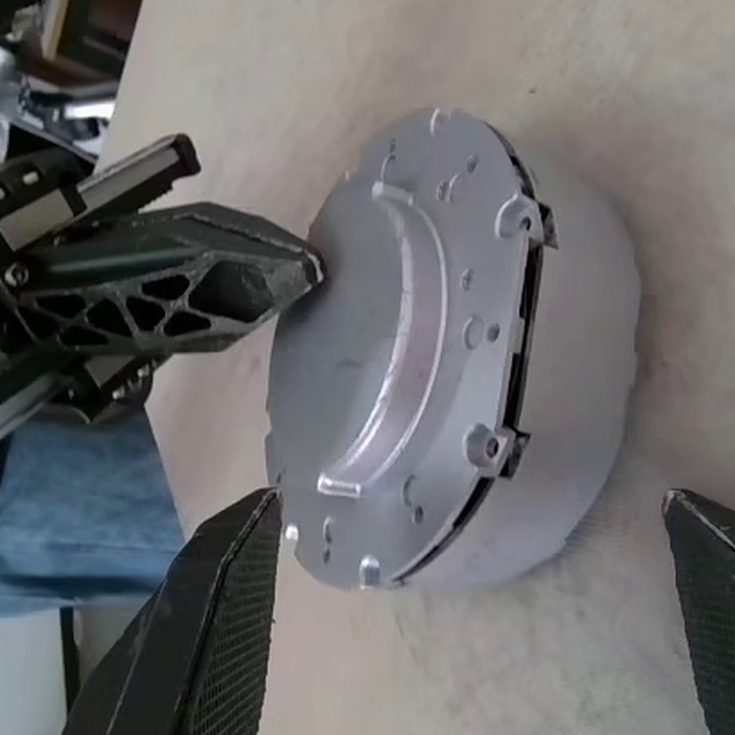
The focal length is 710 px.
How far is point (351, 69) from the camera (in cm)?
24.1
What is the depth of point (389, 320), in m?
0.118
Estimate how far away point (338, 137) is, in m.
0.239
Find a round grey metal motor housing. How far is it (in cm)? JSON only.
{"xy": [450, 381], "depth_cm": 11.0}
